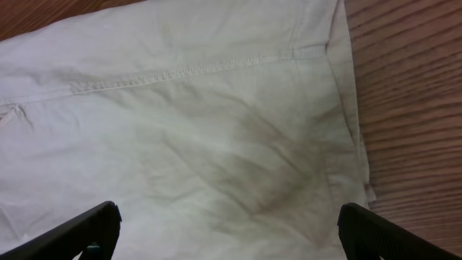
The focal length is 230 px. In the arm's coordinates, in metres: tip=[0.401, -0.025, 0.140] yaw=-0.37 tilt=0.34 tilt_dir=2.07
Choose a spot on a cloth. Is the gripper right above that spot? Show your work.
Cloth: pixel (178, 111)
Where the gripper would land: (268, 133)
Offset right in the image ≈ -0.099 m
Offset up in the image ≈ 0.017 m
Image right, in the arm's axes = (cos(yaw), sin(yaw)) = (cos(-0.37), sin(-0.37)) = (0.932, -0.362)
Image up, in the arm's axes = (-sin(yaw), cos(yaw)) = (0.362, 0.932)
Move = offset right * image right + offset up * image up = -0.099 * (0.932, -0.362) + 0.017 * (0.362, 0.932) = (-0.086, 0.052) m
New position = tip + move = (0.401, -0.025) + (-0.086, 0.052) = (0.315, 0.027) m
Distance to move = sqrt((-0.086)^2 + 0.052^2) = 0.100 m
Lined up (within 0.02 m)? 0.100 >= 0.02, so no
